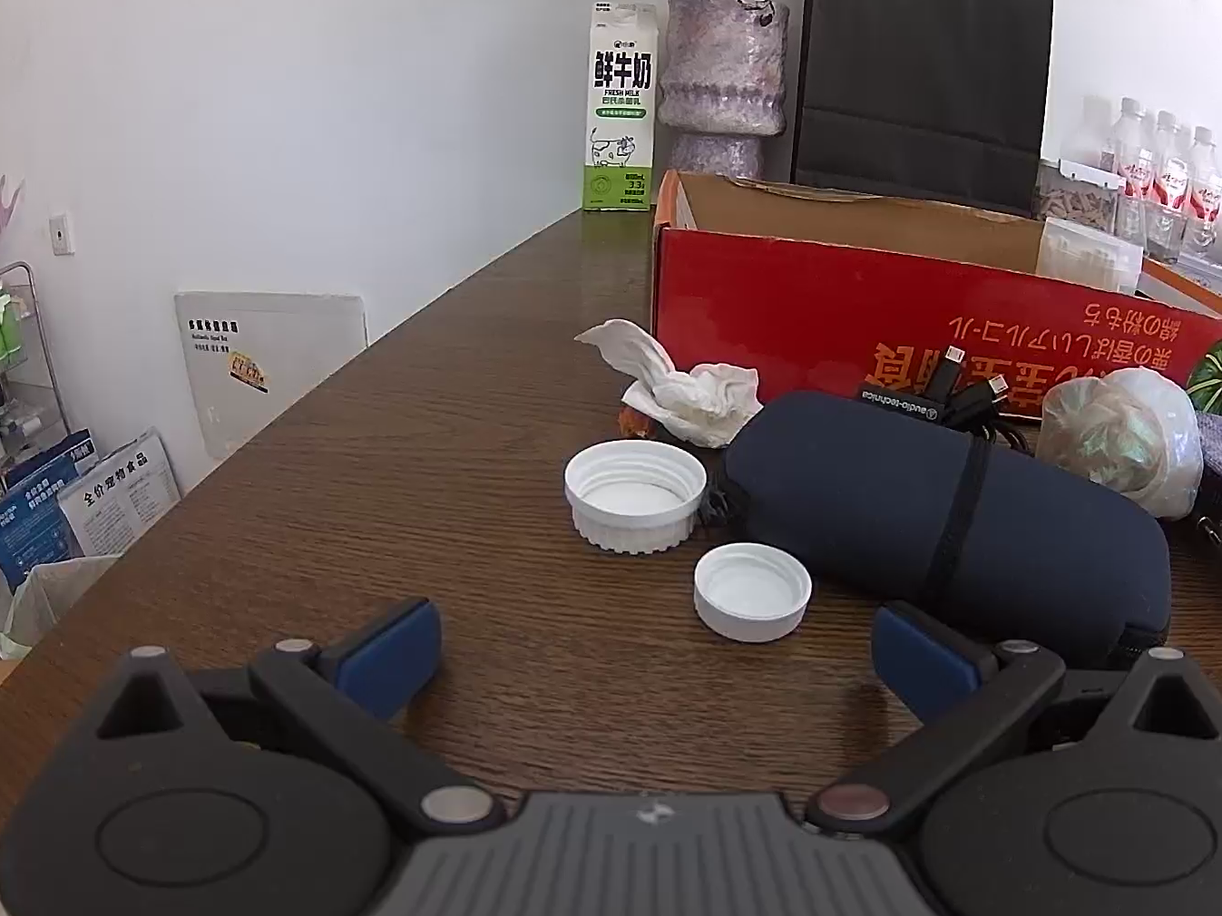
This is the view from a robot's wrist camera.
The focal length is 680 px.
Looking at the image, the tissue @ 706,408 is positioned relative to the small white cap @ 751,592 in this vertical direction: up.
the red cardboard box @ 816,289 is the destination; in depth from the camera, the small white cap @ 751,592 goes farther
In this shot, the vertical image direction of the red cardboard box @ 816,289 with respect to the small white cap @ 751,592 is up.
